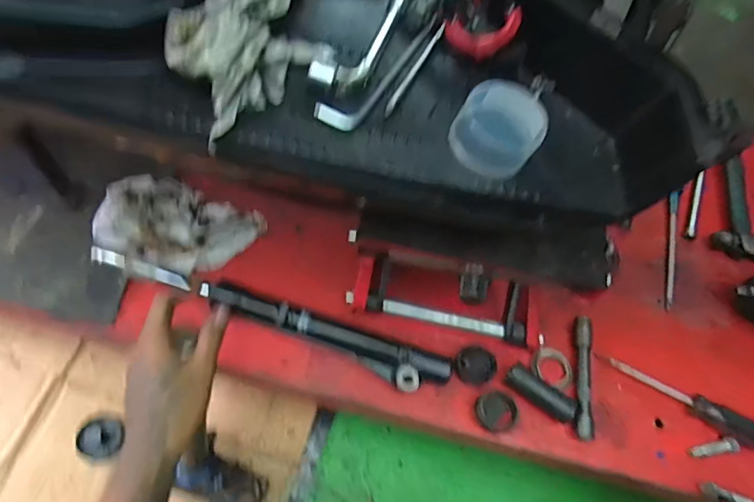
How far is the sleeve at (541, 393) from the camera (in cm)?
57.6
